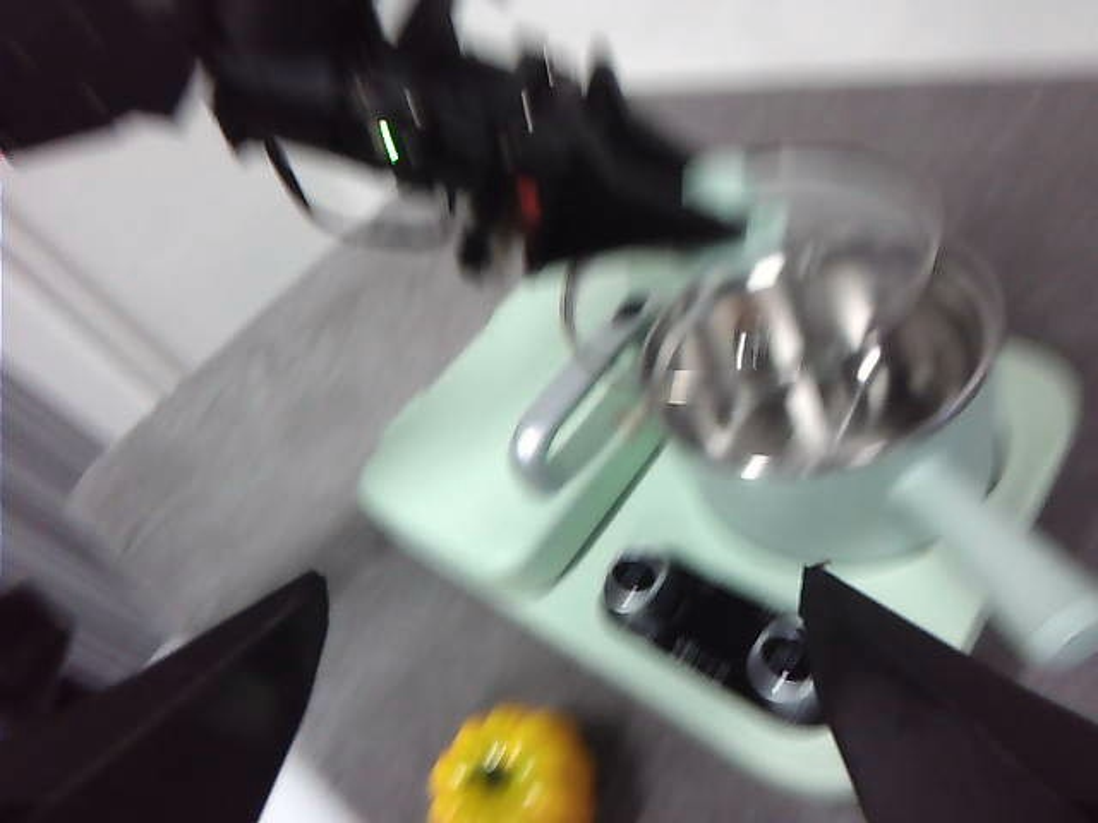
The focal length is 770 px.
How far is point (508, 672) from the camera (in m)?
0.463
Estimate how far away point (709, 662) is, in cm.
35.5
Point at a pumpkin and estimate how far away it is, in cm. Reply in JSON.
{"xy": [510, 768], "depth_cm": 37.6}
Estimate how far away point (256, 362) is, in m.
0.832
